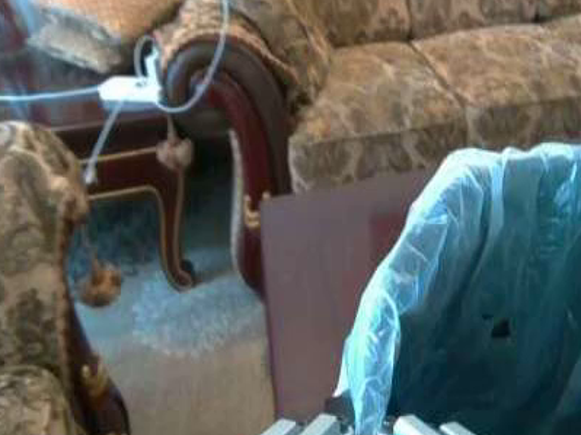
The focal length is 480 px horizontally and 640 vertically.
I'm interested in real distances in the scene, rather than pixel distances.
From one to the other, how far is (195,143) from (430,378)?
3.969 feet

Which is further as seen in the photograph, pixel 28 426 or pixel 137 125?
pixel 137 125

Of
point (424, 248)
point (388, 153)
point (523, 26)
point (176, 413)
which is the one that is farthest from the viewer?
point (523, 26)

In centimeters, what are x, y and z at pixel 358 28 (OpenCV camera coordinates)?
(26.2, -52.7, 177.6)

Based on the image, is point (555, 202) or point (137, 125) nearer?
point (555, 202)

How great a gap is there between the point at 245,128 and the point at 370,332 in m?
1.191

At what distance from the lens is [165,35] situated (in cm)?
137.1

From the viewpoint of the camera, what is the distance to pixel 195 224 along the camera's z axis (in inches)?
69.84

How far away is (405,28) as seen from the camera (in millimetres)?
1798

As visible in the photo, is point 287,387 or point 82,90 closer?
point 287,387

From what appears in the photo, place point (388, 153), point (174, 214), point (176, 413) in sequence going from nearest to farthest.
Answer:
1. point (176, 413)
2. point (388, 153)
3. point (174, 214)

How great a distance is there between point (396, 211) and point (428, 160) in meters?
0.517

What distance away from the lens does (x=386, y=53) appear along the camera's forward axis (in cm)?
168.8

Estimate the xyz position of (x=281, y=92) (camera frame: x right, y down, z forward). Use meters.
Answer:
(-0.018, -0.267, 1.382)

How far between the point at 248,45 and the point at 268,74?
3.08 inches

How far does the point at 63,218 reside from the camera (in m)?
0.875

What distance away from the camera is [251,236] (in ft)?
4.491

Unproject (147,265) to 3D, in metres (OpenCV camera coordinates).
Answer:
(-0.476, 0.124, 1.660)

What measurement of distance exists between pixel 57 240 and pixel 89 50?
869mm

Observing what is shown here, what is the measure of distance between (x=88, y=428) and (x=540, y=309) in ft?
3.170

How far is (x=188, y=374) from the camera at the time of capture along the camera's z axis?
1298 mm

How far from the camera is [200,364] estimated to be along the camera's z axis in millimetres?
1320

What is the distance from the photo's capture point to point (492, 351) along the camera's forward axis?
0.809 feet
